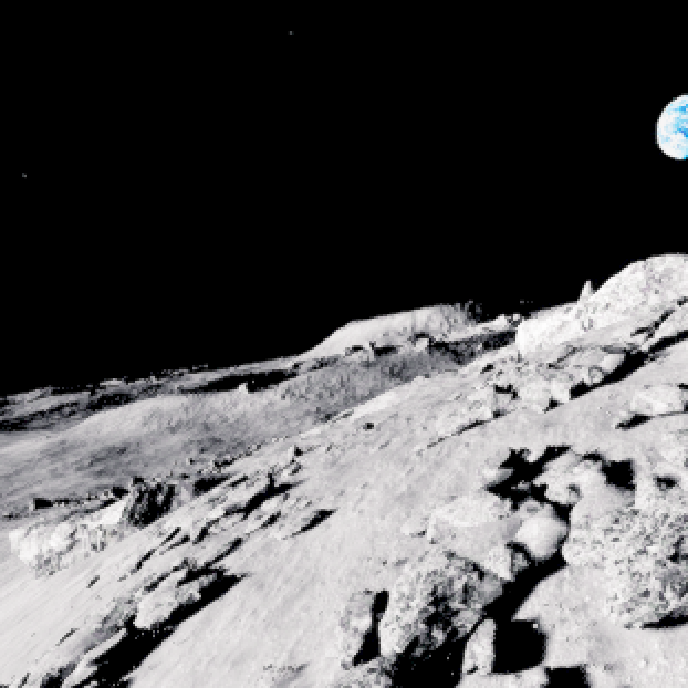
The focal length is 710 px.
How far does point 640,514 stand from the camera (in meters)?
8.04

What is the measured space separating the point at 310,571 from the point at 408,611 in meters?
4.37

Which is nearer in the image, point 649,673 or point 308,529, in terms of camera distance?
point 649,673

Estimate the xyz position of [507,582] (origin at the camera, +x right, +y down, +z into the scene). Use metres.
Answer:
(2.10, 3.00, 8.72)

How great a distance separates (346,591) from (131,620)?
5.88 metres

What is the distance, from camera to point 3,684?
57.6 ft

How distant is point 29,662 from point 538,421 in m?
13.3

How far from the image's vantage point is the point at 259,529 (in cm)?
1771

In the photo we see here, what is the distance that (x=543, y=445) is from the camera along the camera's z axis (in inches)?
466

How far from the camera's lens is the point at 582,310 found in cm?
2478

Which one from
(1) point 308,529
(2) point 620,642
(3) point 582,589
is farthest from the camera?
(1) point 308,529

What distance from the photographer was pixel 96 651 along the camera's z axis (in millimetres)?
13838

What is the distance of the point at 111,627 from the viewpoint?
15331 millimetres

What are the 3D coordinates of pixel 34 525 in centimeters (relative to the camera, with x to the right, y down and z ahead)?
(-1342, 819, 3583)

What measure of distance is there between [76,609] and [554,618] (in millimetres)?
17220

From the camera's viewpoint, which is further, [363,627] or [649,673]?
[363,627]

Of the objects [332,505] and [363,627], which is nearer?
[363,627]

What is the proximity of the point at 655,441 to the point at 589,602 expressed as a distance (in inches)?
134

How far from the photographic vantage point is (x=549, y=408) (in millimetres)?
14074

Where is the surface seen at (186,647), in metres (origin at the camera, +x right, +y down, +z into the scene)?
(-2.48, 5.13, 12.93)

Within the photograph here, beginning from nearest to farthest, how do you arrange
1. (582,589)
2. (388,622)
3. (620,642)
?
1. (620,642)
2. (582,589)
3. (388,622)

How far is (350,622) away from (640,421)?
18.2 feet

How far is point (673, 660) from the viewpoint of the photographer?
6342 millimetres
